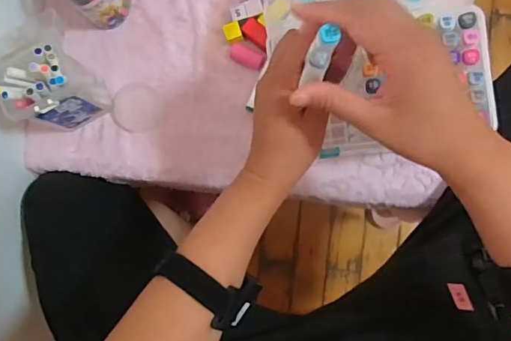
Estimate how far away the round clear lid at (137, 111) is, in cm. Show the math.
Edge pixels: (111, 108), (163, 108)
True size ~ 6.7 cm
Size in the image = 163 - 111 = 52 px
Focal length ~ 460 px
Distance from the camera = focal length * true size / size in the image = 460 * 6.7 / 52 = 59.3 cm
